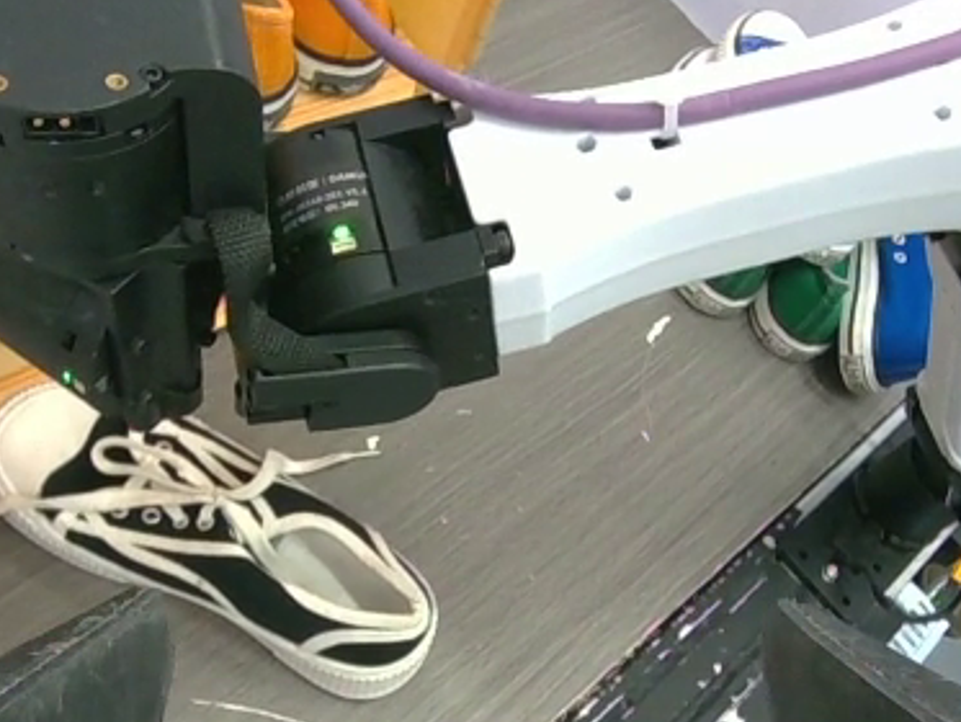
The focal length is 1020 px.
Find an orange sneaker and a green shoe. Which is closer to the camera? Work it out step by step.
Orange sneaker: at (333, 55), depth ≈ 47.6 cm
Green shoe: at (797, 313), depth ≈ 71.2 cm
Depths: 47.6 < 71.2
Closer to the camera: orange sneaker
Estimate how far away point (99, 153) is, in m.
0.205
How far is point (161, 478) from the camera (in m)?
0.487
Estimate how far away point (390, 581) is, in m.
0.481
